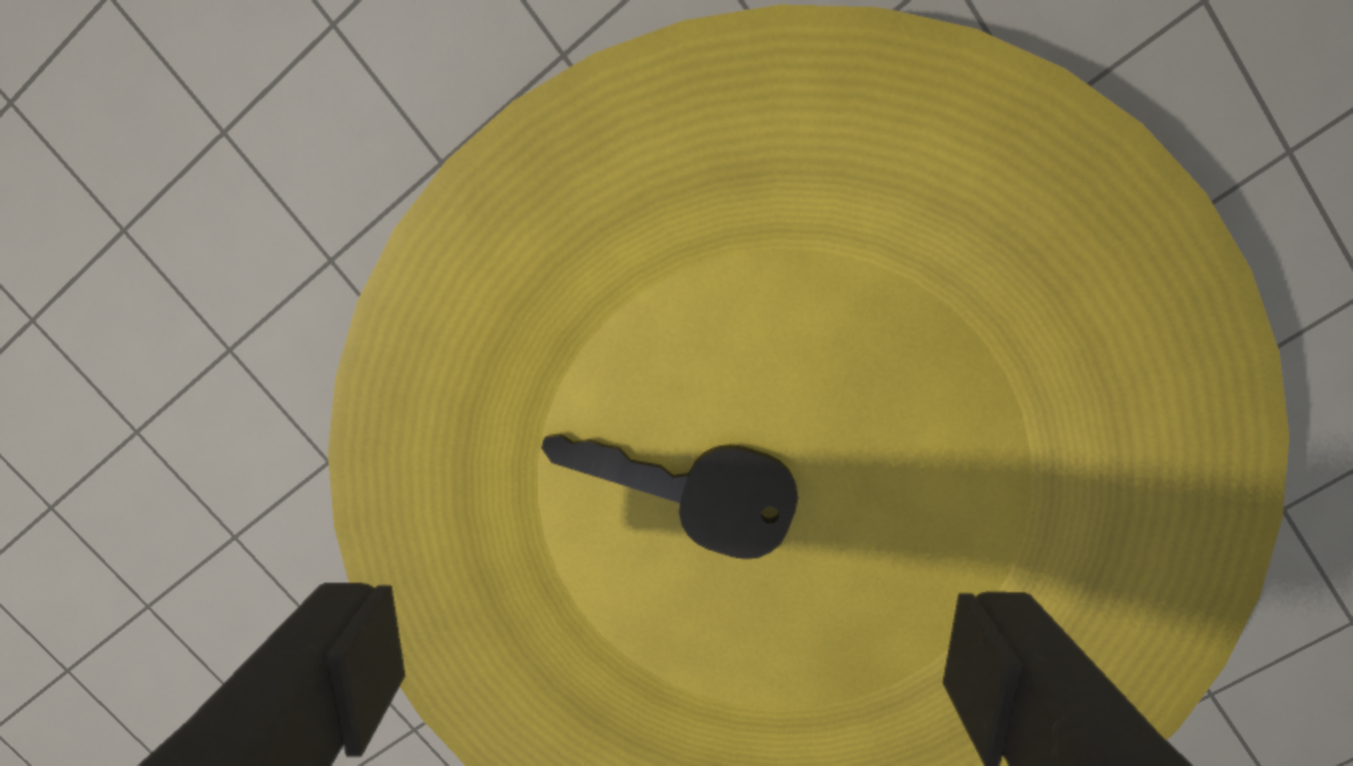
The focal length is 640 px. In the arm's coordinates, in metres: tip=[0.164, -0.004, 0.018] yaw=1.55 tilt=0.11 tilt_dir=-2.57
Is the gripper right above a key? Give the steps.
Key: pixel (702, 493)
Where the gripper would land: (688, 513)
Error right in the picture ≈ 0.003 m
Error up in the picture ≈ 0.005 m
Picture right, in the arm's axes = (cos(yaw), sin(yaw)) = (cos(1.55), sin(1.55)) = (0.021, 1.000)
Picture up, in the arm's axes = (-sin(yaw), cos(yaw)) = (-1.000, 0.021)
Move = error right × picture right + error up × picture up = 0.003 × (0.021, 1.000) + 0.005 × (-1.000, 0.021) = (-0.005, 0.003) m
Target = tip + move = (0.164, -0.004) + (-0.005, 0.003) = (0.159, -0.001) m
Length of the move = √((-0.005)² + 0.003²) = 0.006 m
Lined up (within 0.02 m)? 0.006 < 0.02, so yes
